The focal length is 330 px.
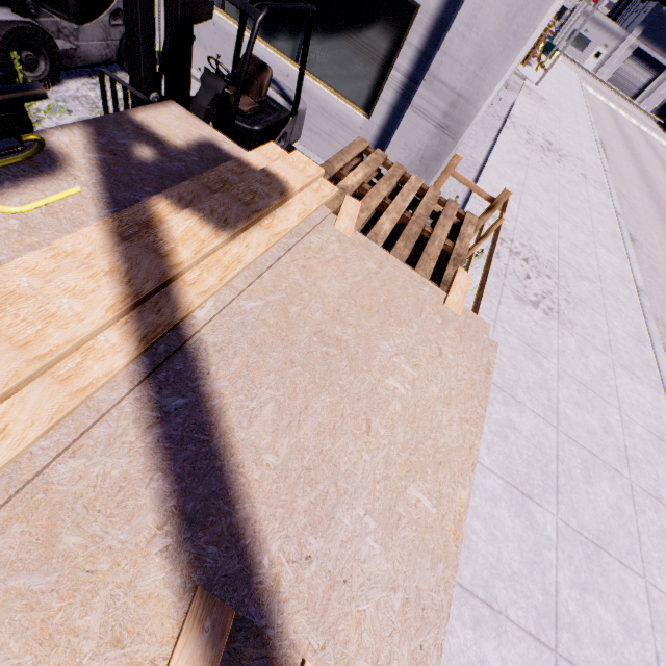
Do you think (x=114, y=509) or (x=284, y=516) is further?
(x=284, y=516)

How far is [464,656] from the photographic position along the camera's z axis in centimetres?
273

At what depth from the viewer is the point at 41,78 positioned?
14.5 ft

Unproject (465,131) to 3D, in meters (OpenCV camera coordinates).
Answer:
(1.92, -2.92, 4.83)

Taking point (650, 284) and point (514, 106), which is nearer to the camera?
point (650, 284)

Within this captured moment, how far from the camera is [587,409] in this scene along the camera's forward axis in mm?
5129

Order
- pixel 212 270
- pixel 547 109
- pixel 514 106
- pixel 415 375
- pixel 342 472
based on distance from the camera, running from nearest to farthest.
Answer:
pixel 342 472 → pixel 212 270 → pixel 415 375 → pixel 514 106 → pixel 547 109

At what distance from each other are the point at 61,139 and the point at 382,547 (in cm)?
270

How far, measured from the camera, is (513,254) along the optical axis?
7016mm

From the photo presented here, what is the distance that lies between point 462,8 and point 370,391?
16.6 ft

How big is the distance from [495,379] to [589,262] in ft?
20.0

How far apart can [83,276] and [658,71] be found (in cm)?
7478

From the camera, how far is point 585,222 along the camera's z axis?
32.9ft

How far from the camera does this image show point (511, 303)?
594cm

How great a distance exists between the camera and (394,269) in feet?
8.09

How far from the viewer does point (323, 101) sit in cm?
561

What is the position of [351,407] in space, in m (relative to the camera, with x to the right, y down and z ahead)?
(0.09, 0.37, 1.63)

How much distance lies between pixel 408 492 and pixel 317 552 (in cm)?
49

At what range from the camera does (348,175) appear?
3.82 m

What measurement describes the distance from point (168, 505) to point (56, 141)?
2098 mm

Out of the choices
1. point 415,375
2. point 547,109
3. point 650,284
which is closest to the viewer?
point 415,375

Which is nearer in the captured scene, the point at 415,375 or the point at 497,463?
the point at 415,375

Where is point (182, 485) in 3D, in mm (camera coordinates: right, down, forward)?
(-541, 549, 1198)
